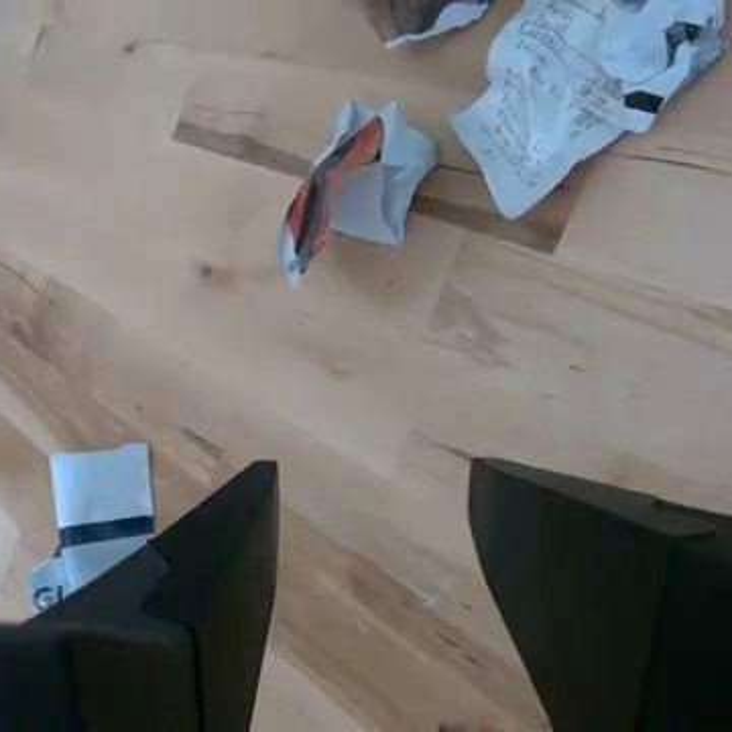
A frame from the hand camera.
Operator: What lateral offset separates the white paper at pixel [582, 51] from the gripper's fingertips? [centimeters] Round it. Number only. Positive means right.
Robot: 7
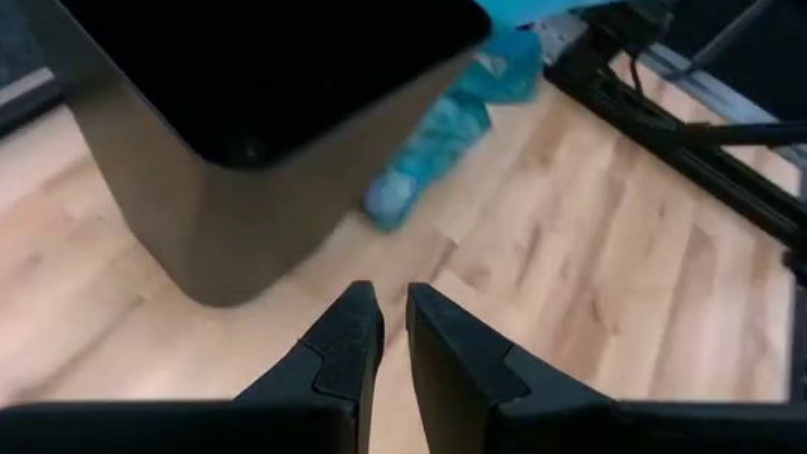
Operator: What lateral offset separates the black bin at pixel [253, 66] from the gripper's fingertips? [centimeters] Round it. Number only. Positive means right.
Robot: -9
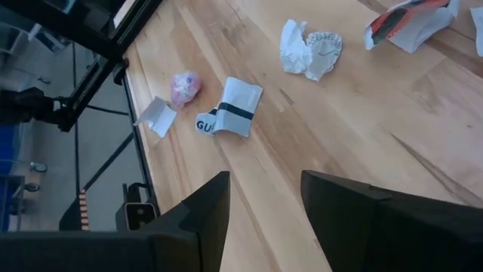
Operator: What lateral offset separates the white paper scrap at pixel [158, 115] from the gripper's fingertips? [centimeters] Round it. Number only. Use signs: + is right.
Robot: -15
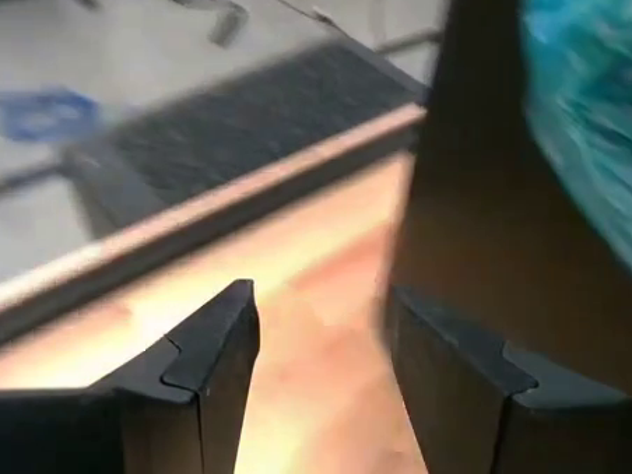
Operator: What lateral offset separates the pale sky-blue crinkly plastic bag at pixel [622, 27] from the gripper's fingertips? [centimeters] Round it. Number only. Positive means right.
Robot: 8
